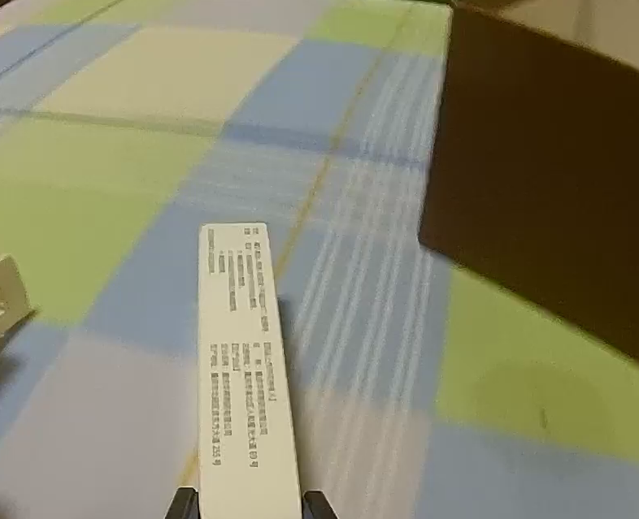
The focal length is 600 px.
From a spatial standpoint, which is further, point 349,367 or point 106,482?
point 349,367

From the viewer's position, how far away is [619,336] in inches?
9.49

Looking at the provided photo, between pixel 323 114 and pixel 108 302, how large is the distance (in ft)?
0.661

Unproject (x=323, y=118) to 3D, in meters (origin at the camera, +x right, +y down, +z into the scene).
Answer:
(0.004, -0.090, 0.384)

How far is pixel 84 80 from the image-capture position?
42.5 centimetres

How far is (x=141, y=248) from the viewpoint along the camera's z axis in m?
0.277

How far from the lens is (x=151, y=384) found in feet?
0.708

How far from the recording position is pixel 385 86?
0.429 m

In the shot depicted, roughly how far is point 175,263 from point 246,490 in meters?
0.158

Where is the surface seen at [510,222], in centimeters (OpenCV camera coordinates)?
(8.1, -1.7, 25.0)

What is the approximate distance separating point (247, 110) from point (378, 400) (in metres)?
0.235

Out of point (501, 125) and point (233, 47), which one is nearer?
point (501, 125)

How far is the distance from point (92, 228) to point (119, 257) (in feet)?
0.097

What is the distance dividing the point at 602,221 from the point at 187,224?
18.8 cm

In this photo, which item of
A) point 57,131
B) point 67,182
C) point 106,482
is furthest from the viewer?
point 57,131

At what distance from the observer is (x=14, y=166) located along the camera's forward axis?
333 millimetres

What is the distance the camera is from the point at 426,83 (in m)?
0.439

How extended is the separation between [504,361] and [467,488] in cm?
6.4

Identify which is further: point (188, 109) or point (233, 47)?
point (233, 47)

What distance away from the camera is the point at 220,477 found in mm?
131

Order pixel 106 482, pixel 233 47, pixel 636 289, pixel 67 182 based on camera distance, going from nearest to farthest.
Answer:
pixel 106 482 → pixel 636 289 → pixel 67 182 → pixel 233 47

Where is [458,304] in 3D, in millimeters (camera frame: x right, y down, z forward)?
(61, 19, 260)

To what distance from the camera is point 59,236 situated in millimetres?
282
